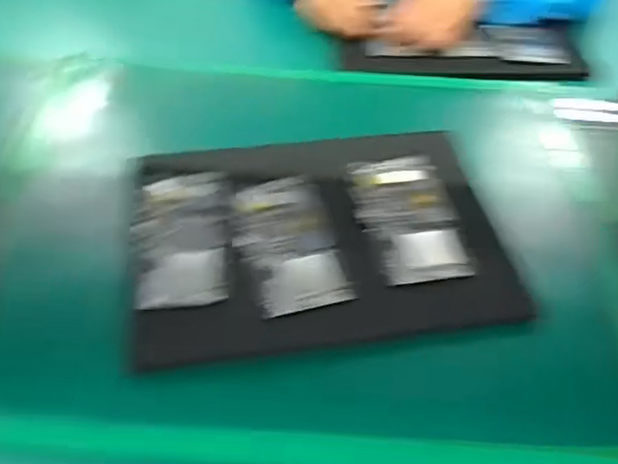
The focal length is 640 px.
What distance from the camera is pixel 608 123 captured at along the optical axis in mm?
819

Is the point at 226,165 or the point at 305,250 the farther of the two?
the point at 226,165

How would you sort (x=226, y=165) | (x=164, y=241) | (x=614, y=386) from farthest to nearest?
(x=226, y=165) > (x=164, y=241) > (x=614, y=386)

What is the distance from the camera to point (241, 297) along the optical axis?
1.783ft

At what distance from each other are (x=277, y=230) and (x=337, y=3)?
380mm

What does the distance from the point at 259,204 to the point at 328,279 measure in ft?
0.352

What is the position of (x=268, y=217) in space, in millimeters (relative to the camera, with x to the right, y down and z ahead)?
(-38, -13, 597)

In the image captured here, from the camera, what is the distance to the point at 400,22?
804mm

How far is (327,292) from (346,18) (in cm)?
42.4

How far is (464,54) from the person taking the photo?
826mm

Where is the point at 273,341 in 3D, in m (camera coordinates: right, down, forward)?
(-0.030, 0.095, 0.553)

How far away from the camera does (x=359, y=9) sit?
816 millimetres

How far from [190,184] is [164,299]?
0.135 m

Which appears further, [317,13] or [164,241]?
[317,13]

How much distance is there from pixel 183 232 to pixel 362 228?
16.5cm

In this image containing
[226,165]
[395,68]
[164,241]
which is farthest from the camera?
[395,68]

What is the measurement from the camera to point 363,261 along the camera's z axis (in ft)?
1.901

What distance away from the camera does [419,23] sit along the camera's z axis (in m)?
0.799

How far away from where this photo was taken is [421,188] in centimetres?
61.8

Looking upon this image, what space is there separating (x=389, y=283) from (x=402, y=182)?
0.362 ft

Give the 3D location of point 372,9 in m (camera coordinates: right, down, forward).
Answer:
(0.081, -0.284, 0.814)

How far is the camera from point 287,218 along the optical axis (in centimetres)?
59.7

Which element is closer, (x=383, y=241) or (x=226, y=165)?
(x=383, y=241)
